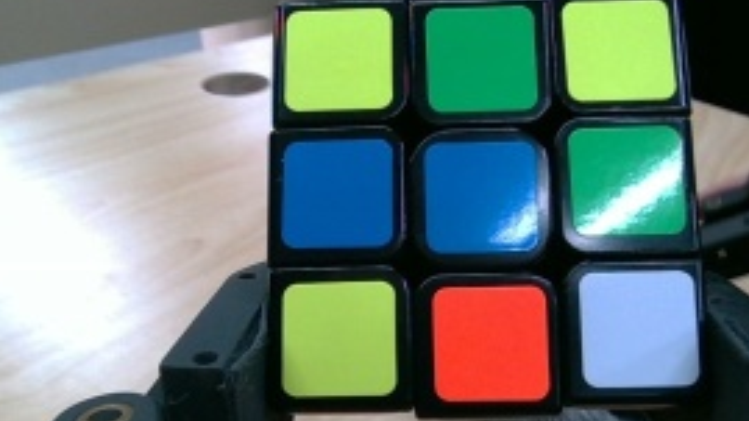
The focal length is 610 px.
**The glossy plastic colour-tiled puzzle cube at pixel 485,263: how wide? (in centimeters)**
6.0 centimeters

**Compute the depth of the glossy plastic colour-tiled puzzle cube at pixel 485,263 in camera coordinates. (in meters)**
0.086 meters

